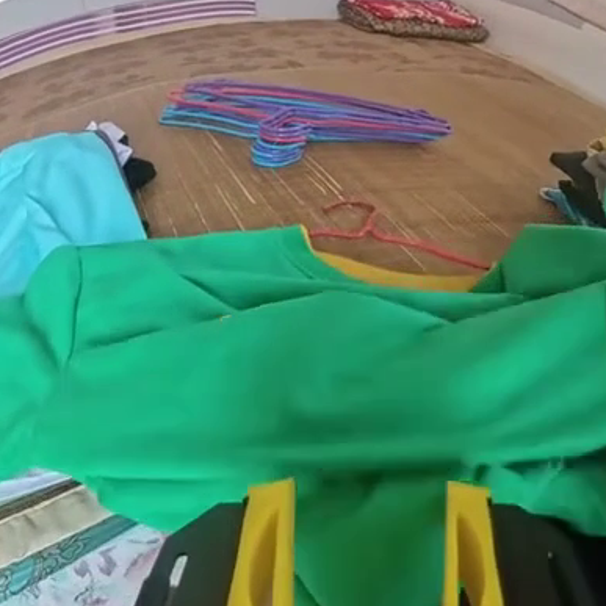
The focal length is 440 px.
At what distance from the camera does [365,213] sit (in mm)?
627

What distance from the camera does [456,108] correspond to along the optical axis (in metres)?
1.120

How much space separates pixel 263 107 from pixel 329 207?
0.999 feet

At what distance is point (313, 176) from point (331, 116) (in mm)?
148

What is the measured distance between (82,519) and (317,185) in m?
0.548

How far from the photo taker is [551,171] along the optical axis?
0.873 metres

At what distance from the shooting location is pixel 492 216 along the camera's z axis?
66.2 cm

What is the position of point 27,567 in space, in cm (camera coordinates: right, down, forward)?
(-23.4, 18.3, 27.8)

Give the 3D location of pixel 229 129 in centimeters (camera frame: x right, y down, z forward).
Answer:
(-14.3, -33.6, 85.3)

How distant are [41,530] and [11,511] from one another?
33 mm

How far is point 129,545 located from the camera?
1.063 ft

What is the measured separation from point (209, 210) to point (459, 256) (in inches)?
13.25

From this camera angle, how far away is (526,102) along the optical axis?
1327mm

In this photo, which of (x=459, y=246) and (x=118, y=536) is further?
(x=459, y=246)

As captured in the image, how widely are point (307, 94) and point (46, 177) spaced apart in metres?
0.507

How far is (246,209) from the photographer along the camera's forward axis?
2.061 ft

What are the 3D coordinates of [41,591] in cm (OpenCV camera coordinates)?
(-24.0, 21.7, 29.3)

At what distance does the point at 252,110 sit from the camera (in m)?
0.809

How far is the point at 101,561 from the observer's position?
31.7 cm
